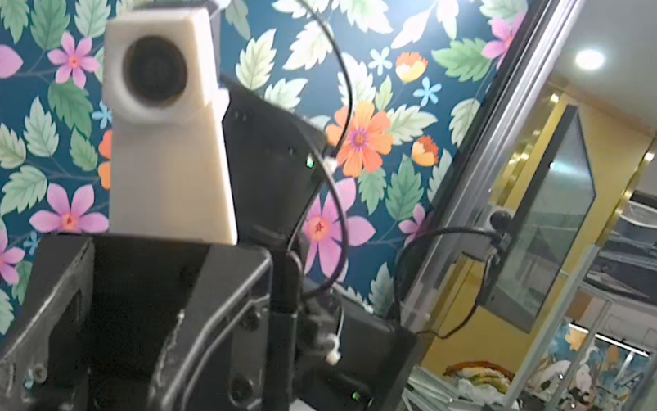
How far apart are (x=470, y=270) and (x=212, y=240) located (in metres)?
0.661

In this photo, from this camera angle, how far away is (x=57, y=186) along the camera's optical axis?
25.36 inches

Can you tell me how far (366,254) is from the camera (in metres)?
0.793

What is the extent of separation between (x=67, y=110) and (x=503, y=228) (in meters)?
0.514

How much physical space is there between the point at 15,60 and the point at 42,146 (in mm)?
104

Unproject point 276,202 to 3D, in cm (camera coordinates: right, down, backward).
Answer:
(-2.6, -0.1, -27.2)

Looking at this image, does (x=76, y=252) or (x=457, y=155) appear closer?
(x=76, y=252)

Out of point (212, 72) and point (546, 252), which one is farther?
point (546, 252)

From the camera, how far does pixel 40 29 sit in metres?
0.619

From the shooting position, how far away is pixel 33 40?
0.617 m

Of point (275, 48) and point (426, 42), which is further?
point (426, 42)

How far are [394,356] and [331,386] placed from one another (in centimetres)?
6.4

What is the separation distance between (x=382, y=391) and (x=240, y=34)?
426 mm

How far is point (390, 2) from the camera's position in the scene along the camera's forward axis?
0.767 meters

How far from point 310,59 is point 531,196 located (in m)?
0.283

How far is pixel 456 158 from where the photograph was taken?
0.819 metres

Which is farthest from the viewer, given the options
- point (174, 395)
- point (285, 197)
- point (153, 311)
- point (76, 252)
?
point (285, 197)

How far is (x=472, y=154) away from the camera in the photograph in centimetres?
81.0

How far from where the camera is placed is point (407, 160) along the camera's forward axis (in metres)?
0.798

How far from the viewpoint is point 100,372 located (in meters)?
0.185

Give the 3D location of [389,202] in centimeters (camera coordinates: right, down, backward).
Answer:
(6.9, -0.1, -79.6)

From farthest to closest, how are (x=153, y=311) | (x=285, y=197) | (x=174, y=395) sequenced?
(x=285, y=197) → (x=153, y=311) → (x=174, y=395)

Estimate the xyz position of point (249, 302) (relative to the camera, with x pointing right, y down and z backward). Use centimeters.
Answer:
(-2.5, 2.9, -17.7)
